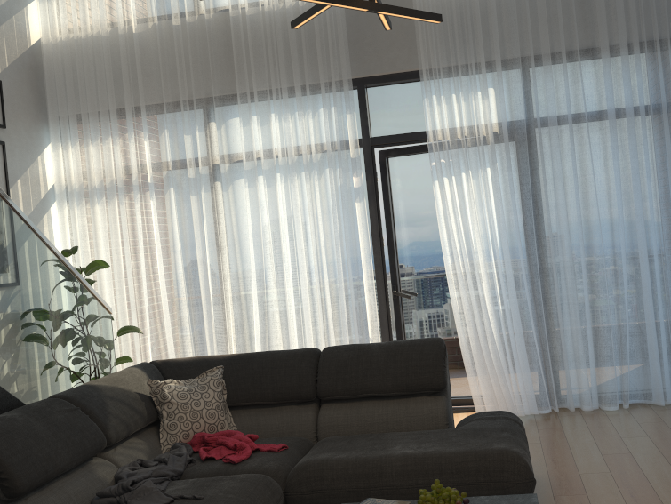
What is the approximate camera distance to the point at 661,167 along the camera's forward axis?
5254 mm

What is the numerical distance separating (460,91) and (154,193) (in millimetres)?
2330

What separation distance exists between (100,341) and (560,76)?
11.1 ft

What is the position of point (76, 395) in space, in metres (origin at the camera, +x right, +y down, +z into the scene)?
(-1.11, 0.62, 3.47)

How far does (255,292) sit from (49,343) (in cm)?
209

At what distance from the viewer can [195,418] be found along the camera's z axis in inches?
149

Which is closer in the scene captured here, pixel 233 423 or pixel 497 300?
pixel 233 423

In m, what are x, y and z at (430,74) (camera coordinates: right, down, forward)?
(0.67, -1.26, 5.55)

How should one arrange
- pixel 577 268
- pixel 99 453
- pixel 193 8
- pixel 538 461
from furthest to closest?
pixel 193 8 > pixel 577 268 > pixel 538 461 > pixel 99 453

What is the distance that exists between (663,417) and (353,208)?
2.50 metres

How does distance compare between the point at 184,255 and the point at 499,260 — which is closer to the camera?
the point at 499,260

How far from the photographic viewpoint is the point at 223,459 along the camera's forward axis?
3.39m

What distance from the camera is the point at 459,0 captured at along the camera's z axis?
539 centimetres

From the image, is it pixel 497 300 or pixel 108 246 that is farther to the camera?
pixel 108 246

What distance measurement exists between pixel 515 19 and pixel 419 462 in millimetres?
3360

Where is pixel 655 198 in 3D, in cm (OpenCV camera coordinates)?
(218, -36, 527)

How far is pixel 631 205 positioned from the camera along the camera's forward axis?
5197 mm

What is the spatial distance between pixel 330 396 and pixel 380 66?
8.93 ft

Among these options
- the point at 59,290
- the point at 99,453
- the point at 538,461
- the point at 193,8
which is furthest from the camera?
the point at 193,8

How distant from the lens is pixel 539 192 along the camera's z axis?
5339mm

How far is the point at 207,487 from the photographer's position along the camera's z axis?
3.03 m

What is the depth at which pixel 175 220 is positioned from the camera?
5.94 meters

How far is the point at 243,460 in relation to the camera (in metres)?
3.38
